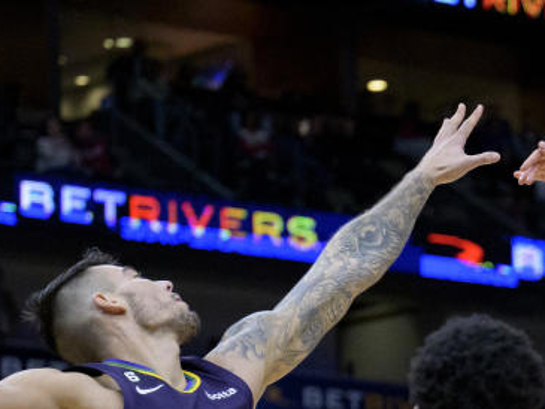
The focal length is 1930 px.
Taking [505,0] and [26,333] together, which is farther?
[505,0]

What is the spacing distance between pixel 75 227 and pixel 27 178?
821mm

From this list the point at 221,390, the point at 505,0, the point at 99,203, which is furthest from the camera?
the point at 505,0

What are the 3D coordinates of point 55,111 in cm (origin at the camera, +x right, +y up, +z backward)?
(-288, 124, -2580)

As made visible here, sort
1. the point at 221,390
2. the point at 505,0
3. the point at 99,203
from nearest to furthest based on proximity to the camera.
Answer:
the point at 221,390
the point at 99,203
the point at 505,0

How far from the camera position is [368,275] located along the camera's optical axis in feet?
21.2

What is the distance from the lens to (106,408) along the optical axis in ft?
17.2

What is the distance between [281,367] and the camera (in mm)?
6134

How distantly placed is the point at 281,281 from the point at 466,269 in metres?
2.45

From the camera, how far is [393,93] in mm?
30801

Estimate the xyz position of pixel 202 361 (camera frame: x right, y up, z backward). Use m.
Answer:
(-0.21, -0.48, -5.82)

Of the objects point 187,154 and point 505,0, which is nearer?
point 187,154

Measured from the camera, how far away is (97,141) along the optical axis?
75.3ft

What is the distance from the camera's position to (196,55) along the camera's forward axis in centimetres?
2933

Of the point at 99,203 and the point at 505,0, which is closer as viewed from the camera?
the point at 99,203

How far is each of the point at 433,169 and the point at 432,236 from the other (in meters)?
18.3

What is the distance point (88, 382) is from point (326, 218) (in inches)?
728

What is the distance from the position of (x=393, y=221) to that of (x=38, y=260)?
18484mm

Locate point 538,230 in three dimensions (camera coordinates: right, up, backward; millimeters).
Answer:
(3567, -349, -25784)

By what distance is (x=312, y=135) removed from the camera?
2550 centimetres

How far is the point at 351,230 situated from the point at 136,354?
1212mm

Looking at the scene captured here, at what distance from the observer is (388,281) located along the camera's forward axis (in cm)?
2557

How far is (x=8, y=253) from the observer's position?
951 inches
